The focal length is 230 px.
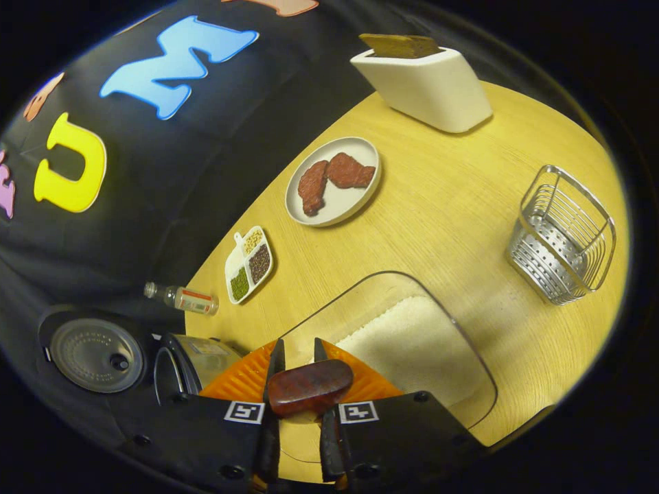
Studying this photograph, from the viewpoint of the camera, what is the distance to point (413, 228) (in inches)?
10.53

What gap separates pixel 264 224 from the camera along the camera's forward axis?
1.615 feet

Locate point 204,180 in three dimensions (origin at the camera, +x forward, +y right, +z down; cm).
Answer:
(48.9, -32.5, -20.4)

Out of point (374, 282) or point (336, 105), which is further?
point (336, 105)

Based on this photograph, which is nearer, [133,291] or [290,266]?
[290,266]

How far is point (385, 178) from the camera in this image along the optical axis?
323mm

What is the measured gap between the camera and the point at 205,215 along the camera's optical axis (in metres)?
0.559

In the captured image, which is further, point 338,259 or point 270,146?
point 270,146

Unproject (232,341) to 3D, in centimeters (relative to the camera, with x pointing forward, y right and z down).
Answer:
(41.5, -21.1, 24.2)

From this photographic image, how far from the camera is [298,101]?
0.442 meters

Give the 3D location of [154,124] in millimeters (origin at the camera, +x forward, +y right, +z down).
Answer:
(317, -400, -345)

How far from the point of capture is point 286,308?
353 mm

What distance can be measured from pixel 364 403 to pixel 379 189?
1.033 ft

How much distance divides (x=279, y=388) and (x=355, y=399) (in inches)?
1.32

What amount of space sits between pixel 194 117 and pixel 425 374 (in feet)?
2.230

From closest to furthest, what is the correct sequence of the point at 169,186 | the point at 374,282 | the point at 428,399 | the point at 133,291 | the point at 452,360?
the point at 428,399 → the point at 452,360 → the point at 374,282 → the point at 169,186 → the point at 133,291

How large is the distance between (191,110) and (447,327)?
0.658 m

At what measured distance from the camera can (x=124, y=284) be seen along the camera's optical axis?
53.8cm

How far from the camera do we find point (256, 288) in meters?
0.425

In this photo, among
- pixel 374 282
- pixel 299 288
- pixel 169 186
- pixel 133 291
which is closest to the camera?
pixel 374 282

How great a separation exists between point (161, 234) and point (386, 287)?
2.108 ft

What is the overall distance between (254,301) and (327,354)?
1.124ft

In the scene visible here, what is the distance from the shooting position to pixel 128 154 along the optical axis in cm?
32.5
